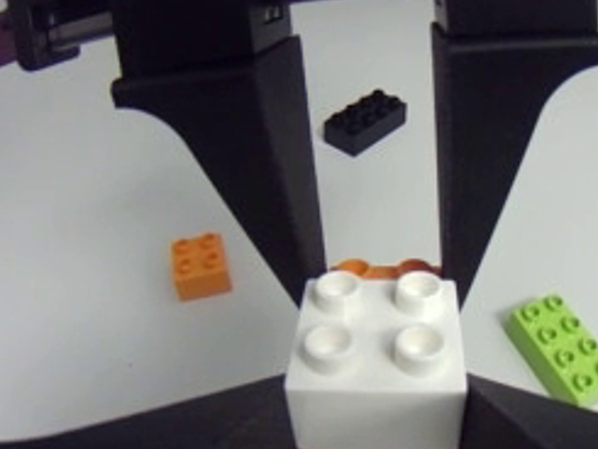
How far into the scene is the white brick @ (381, 372), counting from the camera, in metres? Answer: 0.095 m
Which has the larger distance to the camera, the long lime brick @ (565, 347) or the surface at (242, 125)? Answer: the long lime brick @ (565, 347)
how much deeper in the frame is the surface at (377, 228) than the surface at (252, 47)
I need it in metres. Answer: 0.250 m
Find the depth of the surface at (467, 330). I need it in metres. Answer: 0.290 m
